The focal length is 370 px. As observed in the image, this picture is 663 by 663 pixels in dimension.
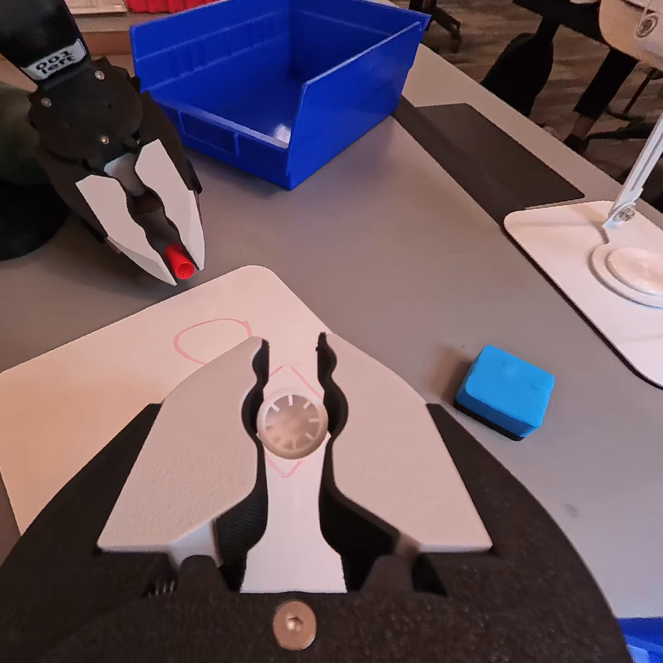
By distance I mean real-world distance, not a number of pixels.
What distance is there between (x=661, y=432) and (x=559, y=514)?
0.111 metres

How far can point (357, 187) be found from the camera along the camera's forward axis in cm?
43.8

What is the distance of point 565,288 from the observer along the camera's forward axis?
0.361 m

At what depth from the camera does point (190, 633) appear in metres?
0.043

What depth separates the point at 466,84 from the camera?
0.672 metres

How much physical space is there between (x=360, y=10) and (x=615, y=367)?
52.7 cm

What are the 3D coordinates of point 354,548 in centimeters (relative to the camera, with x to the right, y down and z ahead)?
(0.4, 4.3, 6.9)

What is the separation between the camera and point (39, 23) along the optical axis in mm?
188

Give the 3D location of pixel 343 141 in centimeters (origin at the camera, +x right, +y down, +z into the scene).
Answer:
(0.9, -22.4, 47.3)

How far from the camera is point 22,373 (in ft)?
0.765

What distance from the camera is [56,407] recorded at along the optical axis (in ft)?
0.729

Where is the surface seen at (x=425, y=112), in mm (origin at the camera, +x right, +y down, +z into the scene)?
(128, -310, 584)

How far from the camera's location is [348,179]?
446mm

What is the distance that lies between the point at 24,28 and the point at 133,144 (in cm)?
8.3

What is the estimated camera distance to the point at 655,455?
26.6 cm
